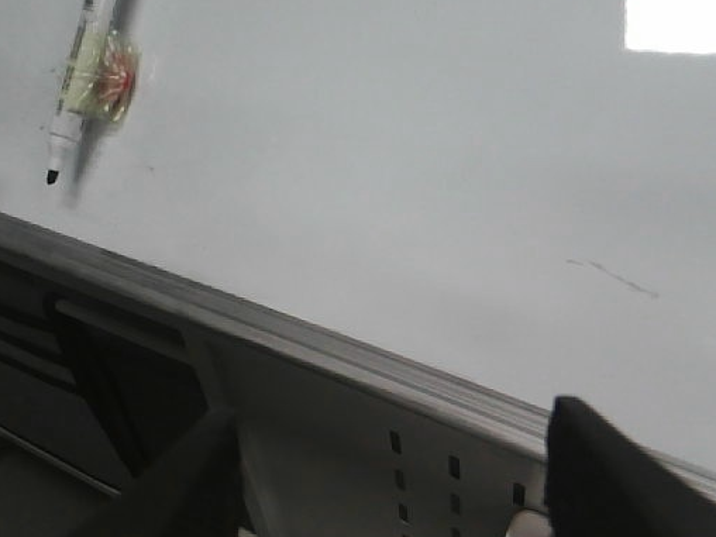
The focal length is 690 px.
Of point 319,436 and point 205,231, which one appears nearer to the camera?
point 205,231

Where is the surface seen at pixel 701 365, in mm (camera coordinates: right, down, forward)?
(126, 36, 248)

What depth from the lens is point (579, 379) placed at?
265 mm

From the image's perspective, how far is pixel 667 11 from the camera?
0.27 m

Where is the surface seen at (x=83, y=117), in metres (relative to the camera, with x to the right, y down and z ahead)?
(-0.145, -0.080, 0.378)

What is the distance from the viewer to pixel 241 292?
1.096ft

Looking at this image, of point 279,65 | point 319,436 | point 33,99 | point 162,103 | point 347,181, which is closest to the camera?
point 347,181

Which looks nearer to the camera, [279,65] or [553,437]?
[553,437]

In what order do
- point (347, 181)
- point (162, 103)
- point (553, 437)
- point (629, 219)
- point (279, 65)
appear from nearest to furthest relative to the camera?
point (553, 437), point (629, 219), point (347, 181), point (279, 65), point (162, 103)

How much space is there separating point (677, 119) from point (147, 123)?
259 millimetres

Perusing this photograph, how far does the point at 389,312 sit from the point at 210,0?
0.630ft

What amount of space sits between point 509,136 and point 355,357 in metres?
0.12

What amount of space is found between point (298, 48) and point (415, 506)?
0.989ft

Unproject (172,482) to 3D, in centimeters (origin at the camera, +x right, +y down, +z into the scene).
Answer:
(-2.3, 2.7, 8.8)

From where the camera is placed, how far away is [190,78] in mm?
363

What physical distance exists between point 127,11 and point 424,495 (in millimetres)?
338

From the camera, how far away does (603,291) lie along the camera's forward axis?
0.27 metres

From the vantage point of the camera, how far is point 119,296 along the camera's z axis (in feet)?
1.20

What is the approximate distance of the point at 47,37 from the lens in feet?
1.35

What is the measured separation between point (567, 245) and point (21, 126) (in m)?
0.32

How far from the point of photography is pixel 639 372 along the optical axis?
0.26 meters

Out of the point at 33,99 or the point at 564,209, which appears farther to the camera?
the point at 33,99

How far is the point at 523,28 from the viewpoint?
0.29 meters
